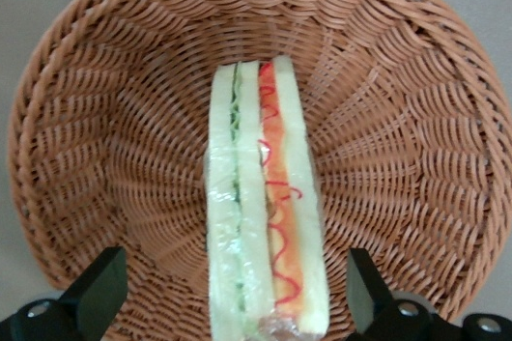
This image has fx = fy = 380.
1. Fingertips to the pale triangular sandwich seen at [263, 206], what's the distance?
2.4 centimetres.
